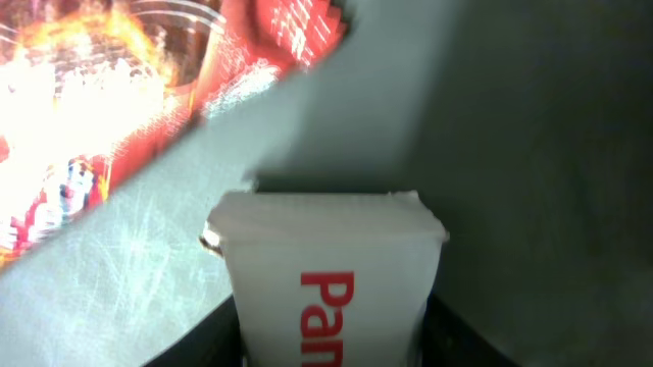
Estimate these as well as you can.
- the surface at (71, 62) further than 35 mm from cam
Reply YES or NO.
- YES
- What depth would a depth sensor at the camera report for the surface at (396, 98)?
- 84 mm
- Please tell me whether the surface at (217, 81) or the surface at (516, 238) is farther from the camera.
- The surface at (516, 238)
